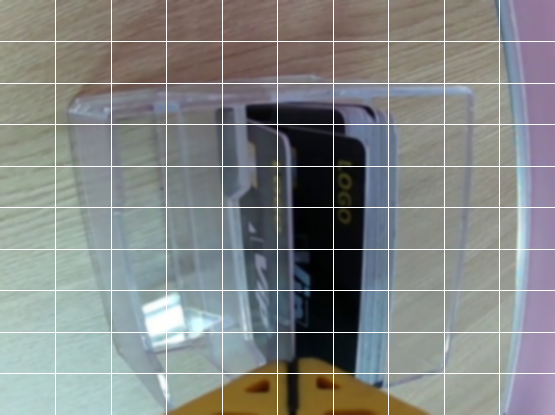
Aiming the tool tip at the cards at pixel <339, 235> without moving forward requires 0.009 metres to the right and 0.030 metres up.
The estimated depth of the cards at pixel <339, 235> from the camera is 0.091 metres.
